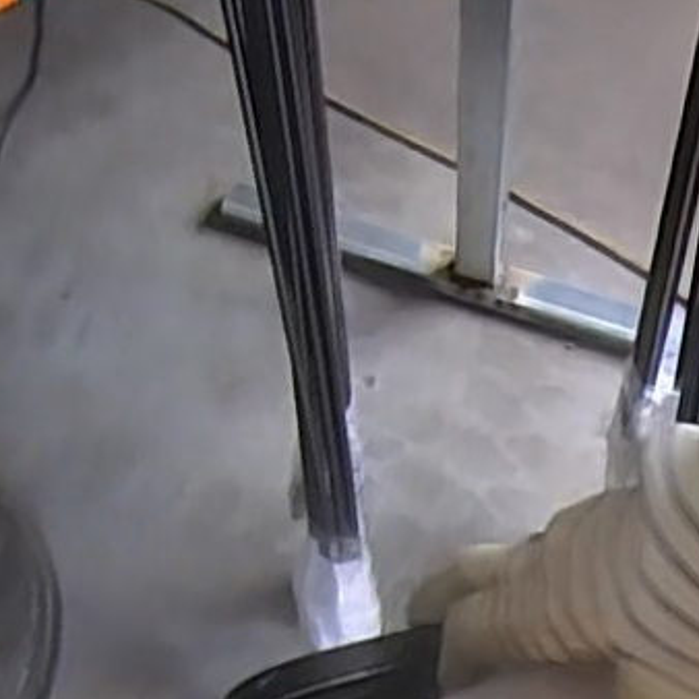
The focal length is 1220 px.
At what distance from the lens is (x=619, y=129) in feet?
5.151

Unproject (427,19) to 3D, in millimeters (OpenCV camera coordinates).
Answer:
(100, -422, 1601)

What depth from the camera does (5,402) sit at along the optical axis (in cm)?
137.8

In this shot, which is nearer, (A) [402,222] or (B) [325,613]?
(B) [325,613]

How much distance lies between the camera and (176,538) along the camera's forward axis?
4.259 feet

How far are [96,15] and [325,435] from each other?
3.129 ft

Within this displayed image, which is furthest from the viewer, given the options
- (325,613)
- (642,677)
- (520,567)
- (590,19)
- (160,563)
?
(590,19)

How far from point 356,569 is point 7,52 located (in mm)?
943

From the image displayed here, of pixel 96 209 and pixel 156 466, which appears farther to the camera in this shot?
pixel 96 209

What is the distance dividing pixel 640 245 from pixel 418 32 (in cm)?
40.3

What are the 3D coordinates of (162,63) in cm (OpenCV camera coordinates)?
(-24.2, -37.1, 163.8)

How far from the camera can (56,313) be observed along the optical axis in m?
1.455

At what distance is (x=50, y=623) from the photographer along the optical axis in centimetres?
124.4

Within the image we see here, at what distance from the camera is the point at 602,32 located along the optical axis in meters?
1.484

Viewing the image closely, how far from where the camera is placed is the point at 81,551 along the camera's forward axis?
1294mm

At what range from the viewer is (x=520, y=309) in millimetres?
1406

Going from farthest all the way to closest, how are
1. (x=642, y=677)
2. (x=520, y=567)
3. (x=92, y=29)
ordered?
(x=92, y=29) > (x=520, y=567) > (x=642, y=677)

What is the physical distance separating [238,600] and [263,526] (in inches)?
3.22

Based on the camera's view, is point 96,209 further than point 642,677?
Yes

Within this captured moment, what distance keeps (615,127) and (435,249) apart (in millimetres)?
322

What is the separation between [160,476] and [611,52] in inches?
29.22

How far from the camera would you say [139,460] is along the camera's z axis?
1342 mm

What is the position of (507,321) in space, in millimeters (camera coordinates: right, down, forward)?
(182, -32, 1407)
